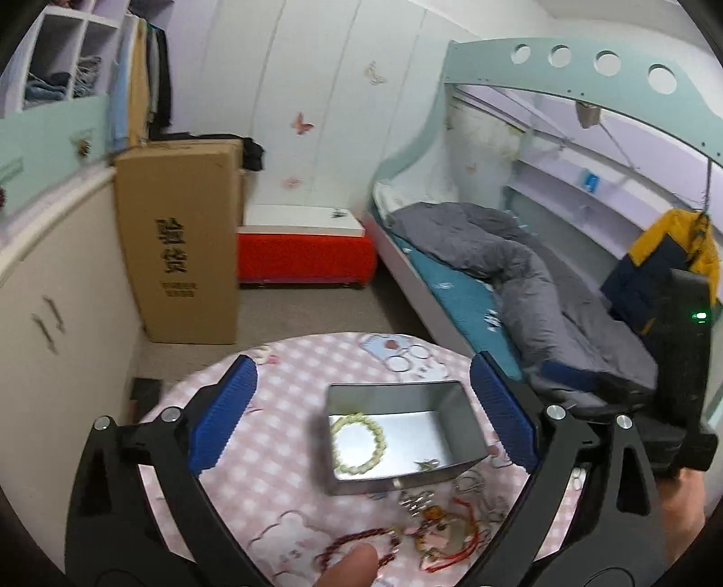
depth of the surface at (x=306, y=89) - 1.23 m.
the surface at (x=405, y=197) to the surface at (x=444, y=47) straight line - 1.06 m.
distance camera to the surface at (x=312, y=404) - 0.28 m.
